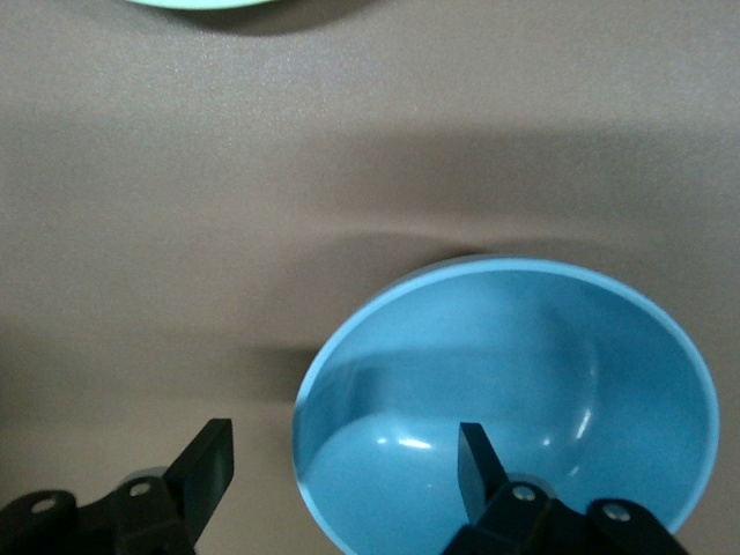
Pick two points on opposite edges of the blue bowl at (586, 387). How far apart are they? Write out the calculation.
Physical size ≈ 12.9 cm
Edge pixels: (293, 420), (711, 381)
Size in pixels = √((711 − 293)² + (420 − 381)²) = 420 px
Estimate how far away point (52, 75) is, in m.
0.165
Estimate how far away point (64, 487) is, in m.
0.234
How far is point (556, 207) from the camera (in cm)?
17.0
